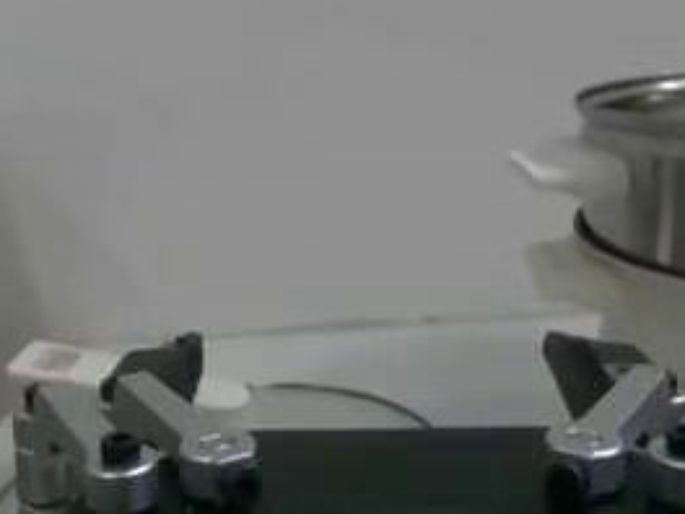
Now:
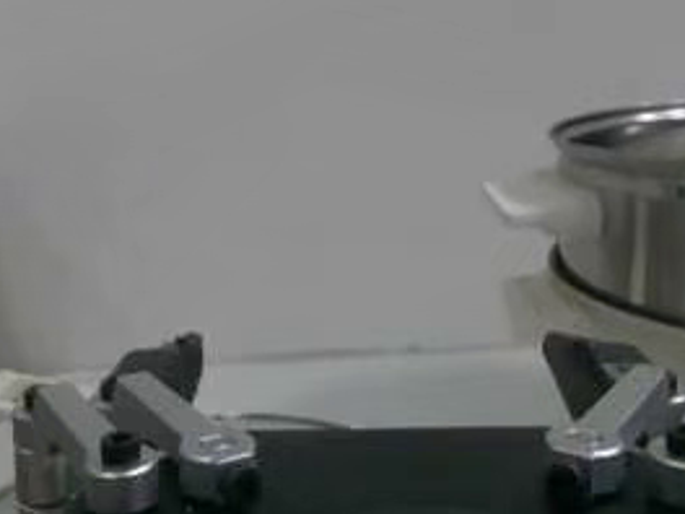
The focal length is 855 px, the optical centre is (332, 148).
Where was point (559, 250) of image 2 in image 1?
[583, 214]
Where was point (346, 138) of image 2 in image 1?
[364, 112]
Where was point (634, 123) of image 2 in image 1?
[656, 91]
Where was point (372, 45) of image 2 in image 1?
[389, 18]
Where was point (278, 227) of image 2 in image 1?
[298, 200]
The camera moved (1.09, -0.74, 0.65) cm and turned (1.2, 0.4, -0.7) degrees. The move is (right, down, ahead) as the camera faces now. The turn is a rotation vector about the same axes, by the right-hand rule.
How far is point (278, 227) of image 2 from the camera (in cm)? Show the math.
Same point in image 1: (298, 200)
Lens distortion: small
Corrected for the turn = (298, 200) rotated by (-1.2, -0.4, 0.7) degrees = (291, 218)
Disparity in x = 291 − 278 = 13 px
Pixels from centre = 291 − 332 = -41 px
Depth = (focal length × move right − pixels from centre × move ahead) ÷ disparity = (855 × 1.09 − (-41) × 0.65) ÷ 13 = (931.95 − (-26.65)) ÷ 13 = 958.6 ÷ 13 = 73.7 cm
